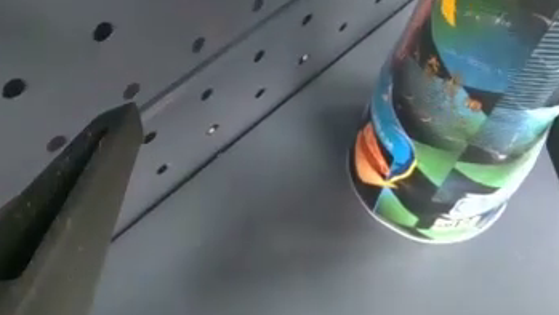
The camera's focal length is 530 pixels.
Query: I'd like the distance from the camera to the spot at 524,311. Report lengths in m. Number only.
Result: 0.187
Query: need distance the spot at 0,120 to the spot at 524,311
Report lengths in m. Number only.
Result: 0.179
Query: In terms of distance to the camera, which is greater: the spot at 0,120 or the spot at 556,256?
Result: spot at 556,256
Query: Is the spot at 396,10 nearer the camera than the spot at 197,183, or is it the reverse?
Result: spot at 197,183
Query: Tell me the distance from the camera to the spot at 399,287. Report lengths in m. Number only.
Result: 0.192
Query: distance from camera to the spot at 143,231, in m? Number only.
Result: 0.195
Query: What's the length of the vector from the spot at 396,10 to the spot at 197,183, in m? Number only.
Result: 0.128
